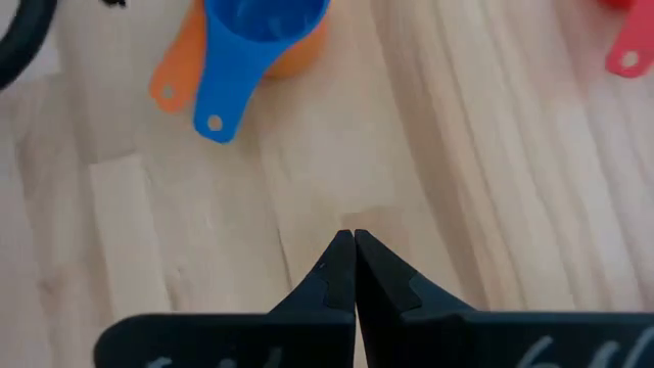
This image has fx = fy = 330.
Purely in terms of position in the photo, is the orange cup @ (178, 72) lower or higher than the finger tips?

higher

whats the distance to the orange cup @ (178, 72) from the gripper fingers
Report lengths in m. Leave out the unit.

0.173

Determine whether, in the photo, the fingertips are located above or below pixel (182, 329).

above

